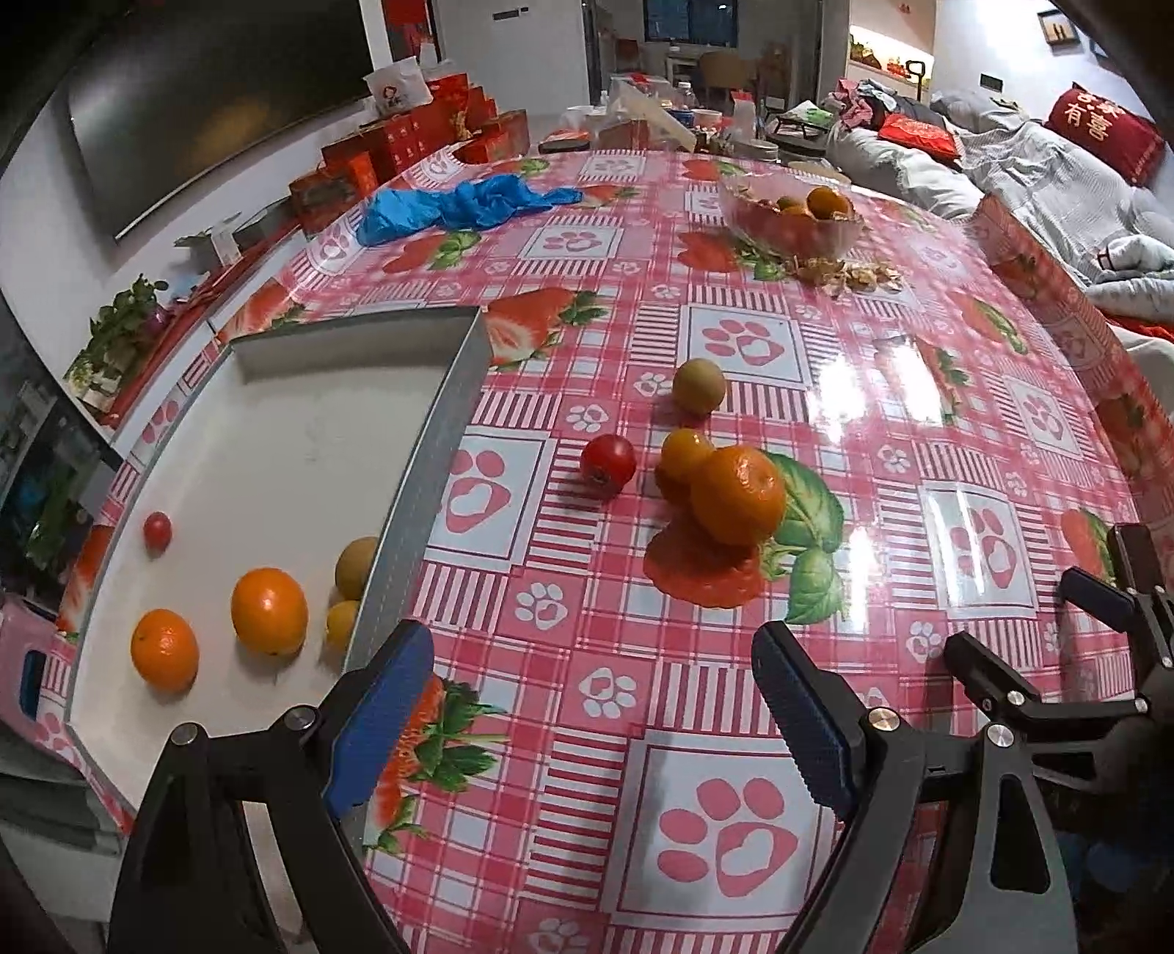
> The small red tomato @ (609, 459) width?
22 millimetres
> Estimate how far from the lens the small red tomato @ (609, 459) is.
180 millimetres
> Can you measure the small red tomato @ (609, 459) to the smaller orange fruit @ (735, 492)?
52 millimetres
